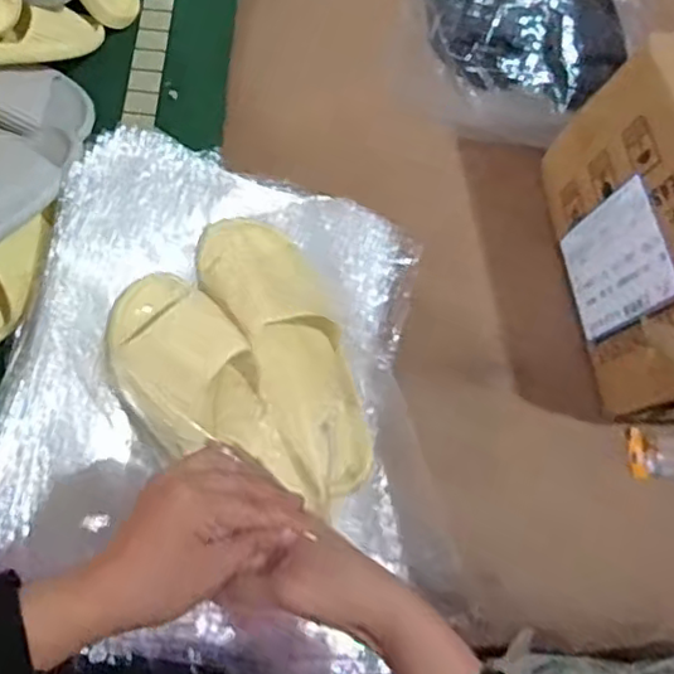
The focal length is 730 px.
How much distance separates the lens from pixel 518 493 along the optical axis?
0.794m

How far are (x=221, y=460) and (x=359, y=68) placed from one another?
54.2 centimetres

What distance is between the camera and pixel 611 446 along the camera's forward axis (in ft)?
2.624

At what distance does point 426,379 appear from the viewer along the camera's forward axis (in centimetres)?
80.9

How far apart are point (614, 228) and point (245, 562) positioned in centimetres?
47.2

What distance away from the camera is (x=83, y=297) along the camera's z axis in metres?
0.614

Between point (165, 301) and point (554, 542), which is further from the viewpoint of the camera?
point (554, 542)

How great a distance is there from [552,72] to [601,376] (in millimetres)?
337

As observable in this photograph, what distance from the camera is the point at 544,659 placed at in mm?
723

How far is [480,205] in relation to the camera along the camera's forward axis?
84.5 centimetres

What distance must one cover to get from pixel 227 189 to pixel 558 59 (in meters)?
0.423

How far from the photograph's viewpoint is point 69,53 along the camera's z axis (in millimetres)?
719

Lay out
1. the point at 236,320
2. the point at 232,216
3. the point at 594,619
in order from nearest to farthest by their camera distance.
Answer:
the point at 236,320 → the point at 232,216 → the point at 594,619

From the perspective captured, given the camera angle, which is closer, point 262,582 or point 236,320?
point 262,582

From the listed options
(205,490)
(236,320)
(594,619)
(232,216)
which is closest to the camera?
(205,490)

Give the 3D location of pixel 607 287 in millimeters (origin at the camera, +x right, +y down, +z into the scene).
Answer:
(243, -57, 764)

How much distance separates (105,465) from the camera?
614mm

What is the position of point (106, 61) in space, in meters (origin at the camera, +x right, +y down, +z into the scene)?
(-0.262, -0.315, 0.763)

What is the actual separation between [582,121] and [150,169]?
427mm

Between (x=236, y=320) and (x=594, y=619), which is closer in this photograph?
(x=236, y=320)

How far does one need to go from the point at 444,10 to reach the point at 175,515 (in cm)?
68.8

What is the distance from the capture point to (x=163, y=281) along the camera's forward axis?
64.2cm

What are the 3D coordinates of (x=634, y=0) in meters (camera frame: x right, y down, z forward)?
(0.360, -0.419, 0.929)
